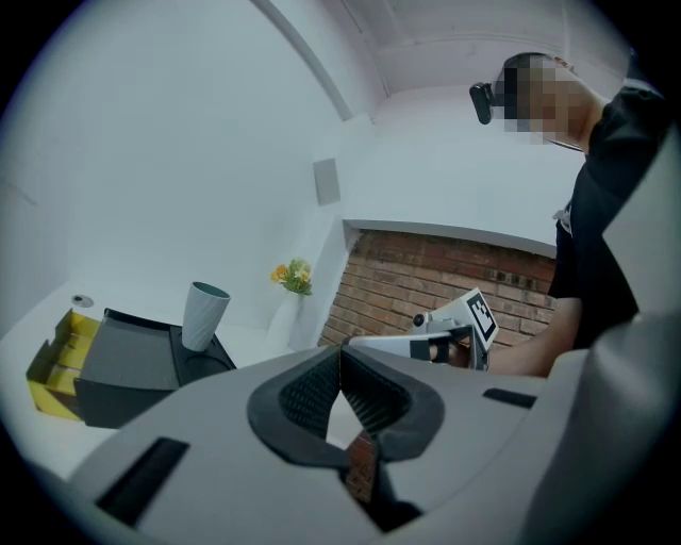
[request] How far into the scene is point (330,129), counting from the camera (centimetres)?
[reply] roughly 75.0 cm
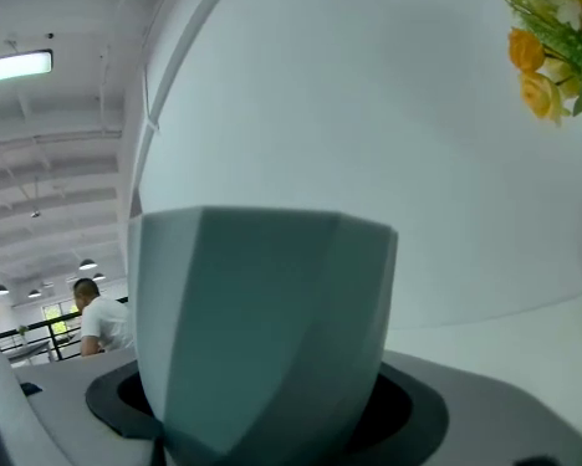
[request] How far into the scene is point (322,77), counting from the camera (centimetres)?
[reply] roughly 35.0 cm
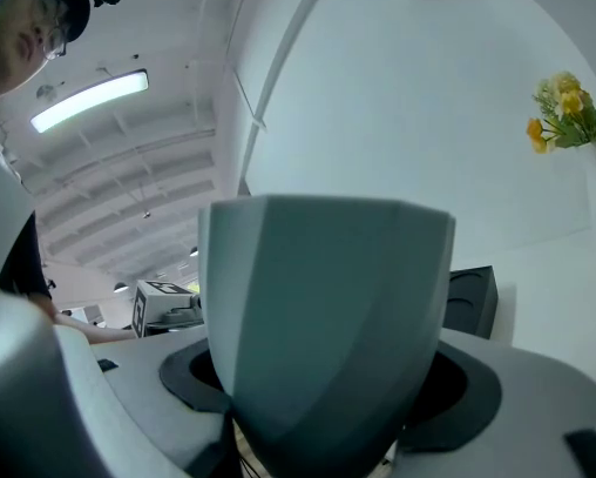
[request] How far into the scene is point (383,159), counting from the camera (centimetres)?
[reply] roughly 59.5 cm
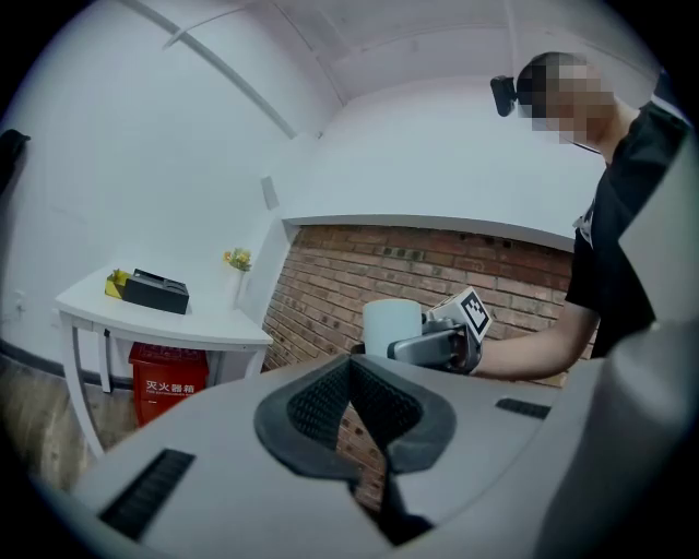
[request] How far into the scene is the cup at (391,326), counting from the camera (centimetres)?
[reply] roughly 17.6 cm
